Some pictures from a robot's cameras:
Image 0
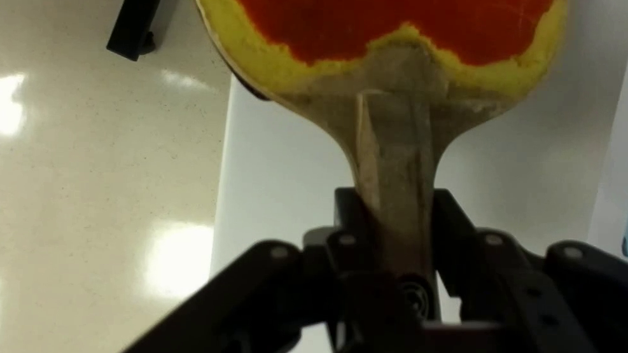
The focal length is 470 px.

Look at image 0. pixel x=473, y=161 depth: 0.237 m
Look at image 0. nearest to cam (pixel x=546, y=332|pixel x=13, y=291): pixel x=546, y=332
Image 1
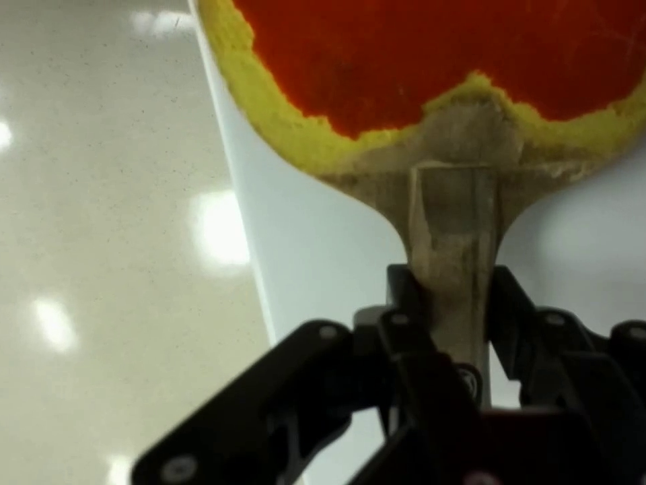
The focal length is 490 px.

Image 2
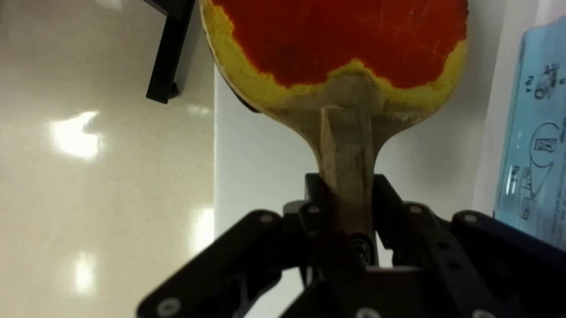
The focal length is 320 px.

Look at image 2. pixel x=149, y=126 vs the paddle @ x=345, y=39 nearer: the paddle @ x=345, y=39
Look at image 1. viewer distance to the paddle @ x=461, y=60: 0.135 m
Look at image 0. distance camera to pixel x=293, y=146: 0.228 m
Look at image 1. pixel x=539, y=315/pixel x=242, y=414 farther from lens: pixel x=539, y=315
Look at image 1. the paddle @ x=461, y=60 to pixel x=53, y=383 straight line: 1.487 m
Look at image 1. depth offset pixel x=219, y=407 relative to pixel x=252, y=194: -0.083 m
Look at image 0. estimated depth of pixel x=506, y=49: 0.152 m
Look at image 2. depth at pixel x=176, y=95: 1.157 m
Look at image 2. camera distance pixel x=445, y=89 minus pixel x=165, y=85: -0.922 m
